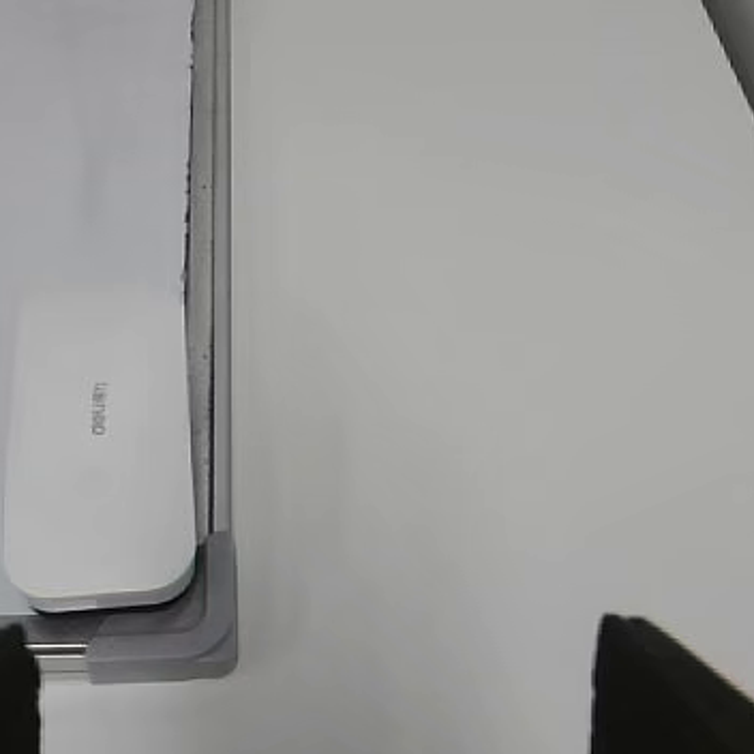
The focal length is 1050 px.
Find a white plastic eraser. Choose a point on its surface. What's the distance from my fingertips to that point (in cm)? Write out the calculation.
Where the fingertips would meet: at (313, 695), depth ≈ 12.1 cm
White plastic eraser: at (97, 472), depth ≈ 35.6 cm
Forward = object depth - fingertip depth = 35.6 - 12.1 = 23.5 cm
Right of the fingertips ≈ -7.6 cm
Down from the fingertips ≈ -2.6 cm
Total distance = √(forward² + right² + down²) = √(23.5² + (-7.6)² + (-2.6)²) = 24.8 cm
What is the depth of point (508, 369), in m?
0.426
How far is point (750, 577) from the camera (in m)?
0.375
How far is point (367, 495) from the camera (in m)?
0.384
